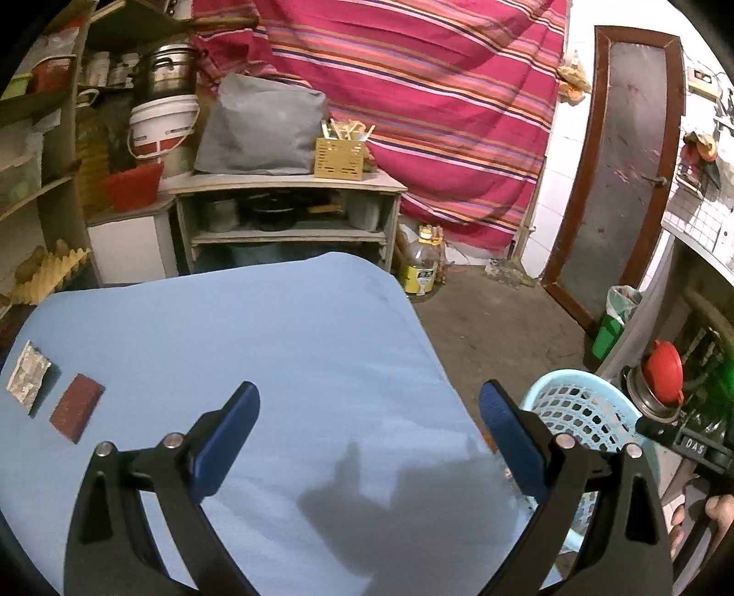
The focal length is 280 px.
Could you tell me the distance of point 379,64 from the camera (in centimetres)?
86.8

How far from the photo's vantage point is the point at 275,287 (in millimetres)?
402

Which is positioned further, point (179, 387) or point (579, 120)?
point (579, 120)

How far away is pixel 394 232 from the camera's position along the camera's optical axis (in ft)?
3.116

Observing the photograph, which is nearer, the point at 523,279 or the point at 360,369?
the point at 360,369

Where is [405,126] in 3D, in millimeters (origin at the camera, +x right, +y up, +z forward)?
(167, 772, 1067)

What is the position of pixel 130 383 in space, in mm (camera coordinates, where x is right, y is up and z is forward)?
(-268, -93, 225)

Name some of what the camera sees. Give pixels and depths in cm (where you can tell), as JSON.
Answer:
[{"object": "brown wrapper", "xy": [76, 407]}, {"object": "silvery wrapper", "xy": [28, 379]}, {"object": "oil bottle", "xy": [424, 271], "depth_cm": 122.0}, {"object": "green bin", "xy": [613, 326]}, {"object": "blue-clothed table", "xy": [275, 348], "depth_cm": 30.8}]

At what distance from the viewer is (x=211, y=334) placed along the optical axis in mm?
310

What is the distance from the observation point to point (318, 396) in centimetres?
26.5

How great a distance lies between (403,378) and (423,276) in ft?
3.214

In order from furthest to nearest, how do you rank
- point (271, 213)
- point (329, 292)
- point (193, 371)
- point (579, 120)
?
point (579, 120), point (271, 213), point (329, 292), point (193, 371)

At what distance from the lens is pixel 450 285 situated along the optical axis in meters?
1.466

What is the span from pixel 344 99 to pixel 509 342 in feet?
4.165

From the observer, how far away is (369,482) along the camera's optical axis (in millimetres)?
199

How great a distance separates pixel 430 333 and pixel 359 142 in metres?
0.776

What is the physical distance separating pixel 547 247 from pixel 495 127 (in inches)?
33.02

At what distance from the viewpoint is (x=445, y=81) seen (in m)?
0.952
